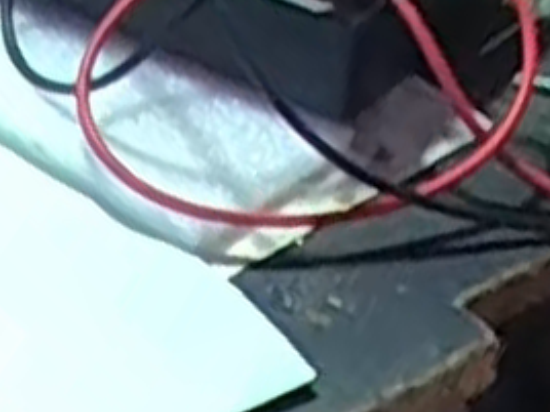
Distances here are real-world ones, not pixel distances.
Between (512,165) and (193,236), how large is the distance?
0.290 feet

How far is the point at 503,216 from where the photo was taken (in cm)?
38.3

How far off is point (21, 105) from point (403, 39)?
101 mm

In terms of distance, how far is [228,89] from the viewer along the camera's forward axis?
15.52 inches

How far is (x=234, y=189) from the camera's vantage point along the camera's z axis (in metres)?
0.366

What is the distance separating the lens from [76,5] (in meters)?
0.410

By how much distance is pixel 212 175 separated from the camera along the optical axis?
36.7cm

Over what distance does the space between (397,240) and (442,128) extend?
4.1 cm

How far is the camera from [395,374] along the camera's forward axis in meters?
0.333

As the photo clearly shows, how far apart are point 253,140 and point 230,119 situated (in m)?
0.010

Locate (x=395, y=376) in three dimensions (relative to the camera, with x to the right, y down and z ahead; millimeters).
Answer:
(27, 38, 334)

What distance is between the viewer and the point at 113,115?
1.256ft

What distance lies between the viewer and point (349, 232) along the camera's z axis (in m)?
0.366

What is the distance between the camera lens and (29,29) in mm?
406

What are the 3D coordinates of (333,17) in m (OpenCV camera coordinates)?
(0.015, -0.048, 0.375)

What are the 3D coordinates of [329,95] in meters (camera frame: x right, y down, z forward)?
(0.014, -0.030, 0.391)

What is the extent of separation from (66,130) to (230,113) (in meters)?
0.046
